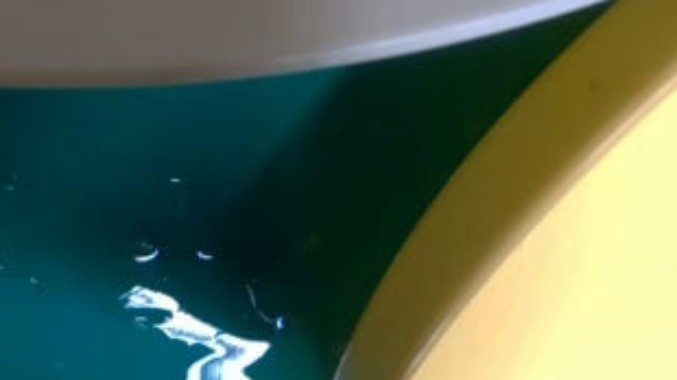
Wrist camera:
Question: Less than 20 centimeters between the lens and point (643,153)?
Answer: yes

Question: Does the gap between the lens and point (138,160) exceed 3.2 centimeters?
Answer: yes

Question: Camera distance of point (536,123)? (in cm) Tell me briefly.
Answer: I'd say 8.7 centimeters.

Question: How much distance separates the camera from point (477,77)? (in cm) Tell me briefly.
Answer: Close to 8.4 centimeters.

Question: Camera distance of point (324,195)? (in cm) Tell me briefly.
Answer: That's 8.9 centimeters.

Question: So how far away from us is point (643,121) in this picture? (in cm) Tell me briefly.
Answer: Looks like 8.8 centimeters.

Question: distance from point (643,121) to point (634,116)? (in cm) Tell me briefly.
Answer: 0.3 centimeters or so.

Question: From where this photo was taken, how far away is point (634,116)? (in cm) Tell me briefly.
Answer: Point (634,116) sits about 8.6 centimeters away.

